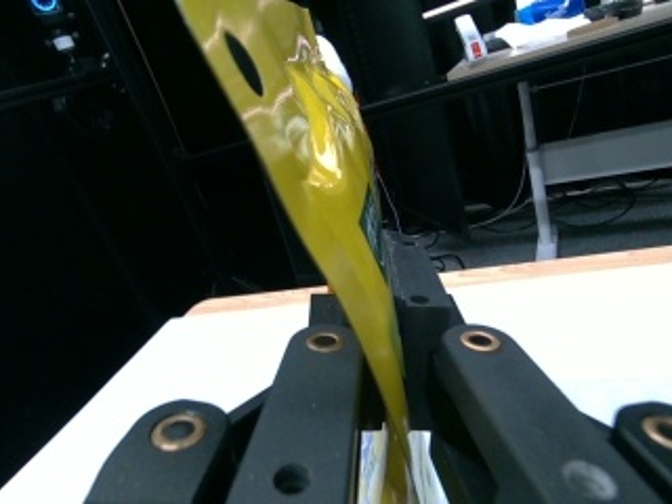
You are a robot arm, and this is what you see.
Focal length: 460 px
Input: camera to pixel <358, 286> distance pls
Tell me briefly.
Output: The camera is separated from pixel <358, 286> by 0.07 m.
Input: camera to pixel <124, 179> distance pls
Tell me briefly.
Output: The camera is separated from pixel <124, 179> by 1.35 m.
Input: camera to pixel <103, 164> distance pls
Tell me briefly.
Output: The camera is separated from pixel <103, 164> by 1.29 m.
